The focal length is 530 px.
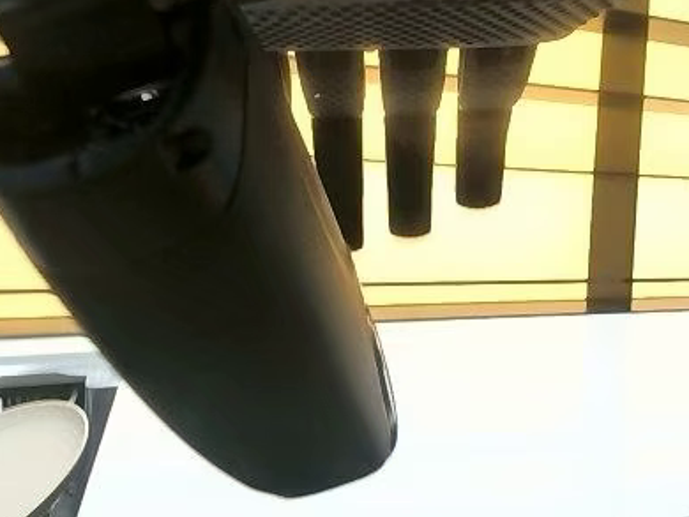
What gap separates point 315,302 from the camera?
0.227 feet

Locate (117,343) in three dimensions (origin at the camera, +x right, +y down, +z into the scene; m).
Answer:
(-0.026, 0.010, 0.062)

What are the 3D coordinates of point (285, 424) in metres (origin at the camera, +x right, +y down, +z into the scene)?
(-0.008, 0.023, 0.075)

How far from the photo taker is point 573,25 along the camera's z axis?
78 millimetres

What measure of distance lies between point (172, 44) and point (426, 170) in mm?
107

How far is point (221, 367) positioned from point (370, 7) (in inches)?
1.94

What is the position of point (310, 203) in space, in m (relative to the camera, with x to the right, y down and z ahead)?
(-0.004, -0.007, 0.067)

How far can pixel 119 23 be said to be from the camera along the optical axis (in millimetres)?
51

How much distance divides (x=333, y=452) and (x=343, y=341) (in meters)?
0.020

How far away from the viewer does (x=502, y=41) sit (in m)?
0.083

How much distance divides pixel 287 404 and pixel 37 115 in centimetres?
4.5

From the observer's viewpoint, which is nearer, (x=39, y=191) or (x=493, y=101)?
(x=39, y=191)

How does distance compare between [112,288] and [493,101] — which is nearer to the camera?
[112,288]

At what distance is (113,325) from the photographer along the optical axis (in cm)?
6.1

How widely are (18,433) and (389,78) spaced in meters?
0.492

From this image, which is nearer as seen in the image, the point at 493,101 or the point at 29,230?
the point at 29,230

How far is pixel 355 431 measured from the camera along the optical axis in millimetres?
84

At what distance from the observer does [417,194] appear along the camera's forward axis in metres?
0.156

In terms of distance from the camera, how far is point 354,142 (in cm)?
14.3

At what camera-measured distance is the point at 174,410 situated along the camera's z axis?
7.1cm

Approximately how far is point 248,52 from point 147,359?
1.47 inches
